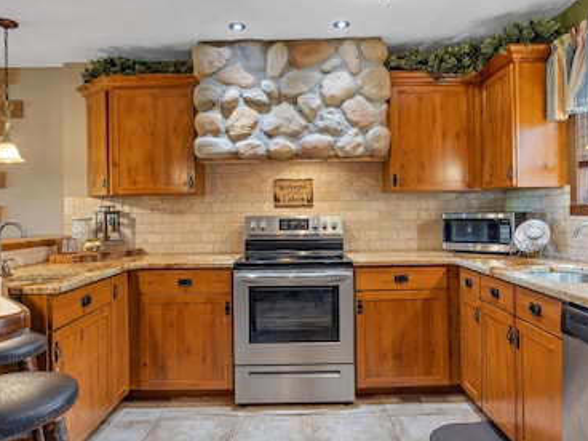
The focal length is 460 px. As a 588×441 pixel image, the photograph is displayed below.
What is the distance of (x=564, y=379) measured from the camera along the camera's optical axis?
184 cm

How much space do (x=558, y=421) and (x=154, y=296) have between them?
2.38 meters

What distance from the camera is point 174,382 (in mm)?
3135

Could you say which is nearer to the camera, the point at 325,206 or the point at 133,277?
the point at 133,277

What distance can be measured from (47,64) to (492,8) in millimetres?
3412

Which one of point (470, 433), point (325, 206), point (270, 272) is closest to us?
point (470, 433)

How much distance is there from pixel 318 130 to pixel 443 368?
1856 mm

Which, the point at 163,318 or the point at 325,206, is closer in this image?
the point at 163,318

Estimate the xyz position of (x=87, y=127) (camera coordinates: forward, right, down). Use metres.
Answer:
(3.73, -1.65, -0.75)

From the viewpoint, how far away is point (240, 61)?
10.9 ft

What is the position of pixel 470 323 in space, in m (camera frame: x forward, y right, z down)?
(2.86, 1.09, 0.63)

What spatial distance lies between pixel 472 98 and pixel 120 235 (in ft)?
9.62

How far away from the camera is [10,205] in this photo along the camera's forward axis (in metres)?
4.06

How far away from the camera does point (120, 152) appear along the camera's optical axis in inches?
137

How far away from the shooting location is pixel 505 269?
2.46 m

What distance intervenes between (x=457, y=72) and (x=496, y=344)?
6.36 feet

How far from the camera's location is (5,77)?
12.8ft

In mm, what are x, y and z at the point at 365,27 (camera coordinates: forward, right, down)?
(3112, 485, -1310)

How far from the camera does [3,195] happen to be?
13.3 ft

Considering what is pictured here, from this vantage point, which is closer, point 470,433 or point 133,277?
point 470,433

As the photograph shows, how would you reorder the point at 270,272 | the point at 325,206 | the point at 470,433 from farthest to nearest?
the point at 325,206
the point at 270,272
the point at 470,433

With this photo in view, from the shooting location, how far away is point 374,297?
3.09 meters

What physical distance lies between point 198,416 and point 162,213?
1.63m
